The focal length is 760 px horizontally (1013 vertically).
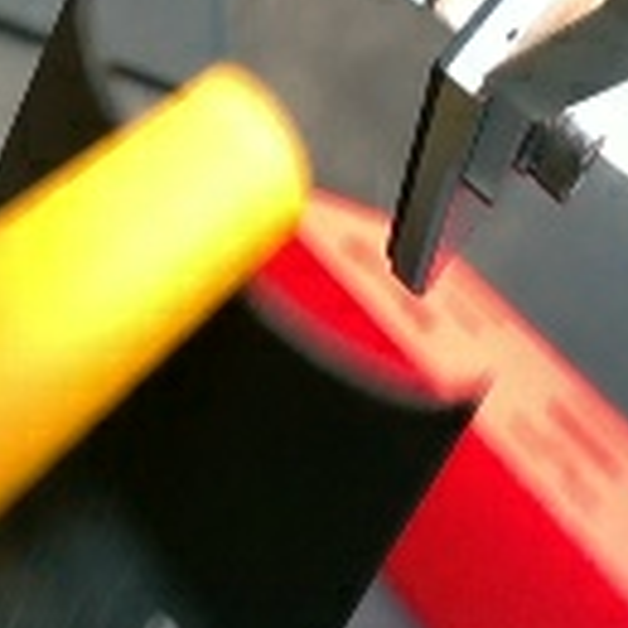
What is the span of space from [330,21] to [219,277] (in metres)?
0.500

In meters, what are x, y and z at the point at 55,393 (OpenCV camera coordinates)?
(-0.041, 0.010, 0.118)

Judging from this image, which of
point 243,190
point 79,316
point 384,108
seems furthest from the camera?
point 384,108

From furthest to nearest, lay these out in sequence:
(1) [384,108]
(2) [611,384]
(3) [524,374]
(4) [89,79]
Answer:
1. (1) [384,108]
2. (2) [611,384]
3. (3) [524,374]
4. (4) [89,79]

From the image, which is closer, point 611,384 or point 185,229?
point 185,229

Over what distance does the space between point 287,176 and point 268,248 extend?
0.039 feet

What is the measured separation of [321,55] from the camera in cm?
61.0

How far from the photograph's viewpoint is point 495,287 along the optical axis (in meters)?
0.567

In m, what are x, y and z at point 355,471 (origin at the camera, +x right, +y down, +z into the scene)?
(0.008, 0.023, 0.155)

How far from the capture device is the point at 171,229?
0.135m

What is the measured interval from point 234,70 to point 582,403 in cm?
35.4

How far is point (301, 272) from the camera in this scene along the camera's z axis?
0.269 metres

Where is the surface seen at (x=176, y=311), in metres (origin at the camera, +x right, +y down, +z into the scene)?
(-0.025, 0.000, 0.136)

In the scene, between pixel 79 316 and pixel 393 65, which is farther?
pixel 393 65

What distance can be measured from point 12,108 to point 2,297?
22.4 cm

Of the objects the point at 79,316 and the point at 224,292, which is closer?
the point at 79,316

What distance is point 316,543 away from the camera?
0.520ft

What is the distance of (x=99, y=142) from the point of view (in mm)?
173

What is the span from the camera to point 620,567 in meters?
0.234

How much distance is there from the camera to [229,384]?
0.537 feet

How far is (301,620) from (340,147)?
0.465 metres

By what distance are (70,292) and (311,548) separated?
66 mm

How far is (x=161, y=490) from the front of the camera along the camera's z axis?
0.169m
